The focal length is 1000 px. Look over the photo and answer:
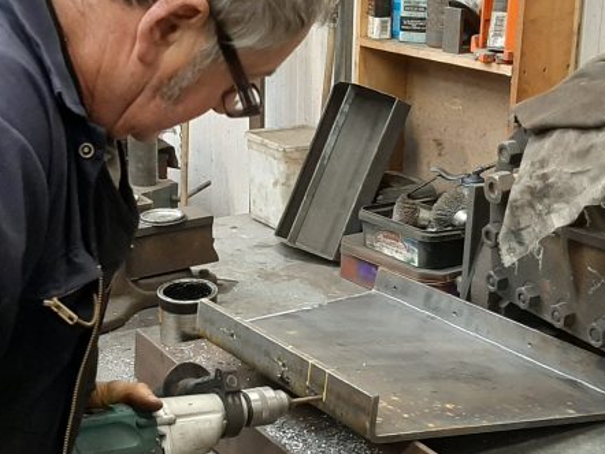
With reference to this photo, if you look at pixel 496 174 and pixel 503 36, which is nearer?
pixel 496 174

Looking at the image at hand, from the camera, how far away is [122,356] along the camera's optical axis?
1657 millimetres

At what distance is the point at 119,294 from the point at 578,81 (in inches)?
35.1

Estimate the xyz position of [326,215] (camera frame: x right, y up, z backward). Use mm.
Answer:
(51, 26, -2223)

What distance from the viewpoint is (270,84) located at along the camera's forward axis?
324 cm

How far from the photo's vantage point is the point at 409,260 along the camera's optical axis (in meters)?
1.89

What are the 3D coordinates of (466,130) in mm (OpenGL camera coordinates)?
(377, 225, -2369)

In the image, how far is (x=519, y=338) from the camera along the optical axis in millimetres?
1569

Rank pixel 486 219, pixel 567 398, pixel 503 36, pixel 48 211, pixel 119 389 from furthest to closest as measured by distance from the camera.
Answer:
1. pixel 503 36
2. pixel 486 219
3. pixel 567 398
4. pixel 119 389
5. pixel 48 211

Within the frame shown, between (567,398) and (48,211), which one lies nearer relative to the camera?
(48,211)

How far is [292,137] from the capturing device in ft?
8.50

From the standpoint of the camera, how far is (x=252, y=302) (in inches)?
73.9

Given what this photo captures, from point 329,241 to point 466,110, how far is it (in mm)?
481

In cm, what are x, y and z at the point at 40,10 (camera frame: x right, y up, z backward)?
(-22, 18, -81)

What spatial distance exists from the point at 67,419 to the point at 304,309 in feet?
2.64

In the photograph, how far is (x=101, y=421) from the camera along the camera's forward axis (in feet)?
3.63

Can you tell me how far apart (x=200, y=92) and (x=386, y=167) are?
1418mm

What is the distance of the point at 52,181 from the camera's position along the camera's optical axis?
0.79 metres

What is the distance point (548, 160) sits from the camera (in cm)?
146

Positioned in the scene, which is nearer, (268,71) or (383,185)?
(268,71)

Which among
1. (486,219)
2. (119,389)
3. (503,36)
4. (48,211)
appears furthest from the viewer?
(503,36)

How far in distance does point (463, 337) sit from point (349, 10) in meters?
1.29

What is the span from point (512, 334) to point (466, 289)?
0.17 metres
